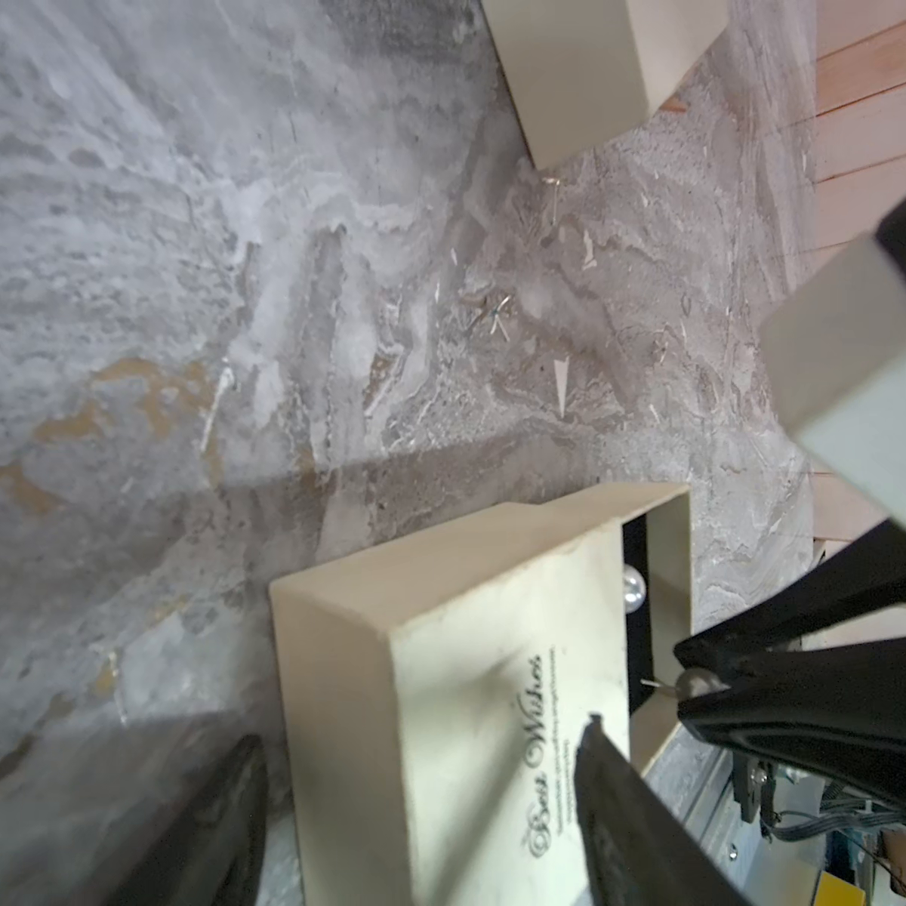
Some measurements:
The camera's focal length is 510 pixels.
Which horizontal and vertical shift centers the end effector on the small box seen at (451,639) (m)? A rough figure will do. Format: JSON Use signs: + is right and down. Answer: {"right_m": 0.00, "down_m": -0.03}
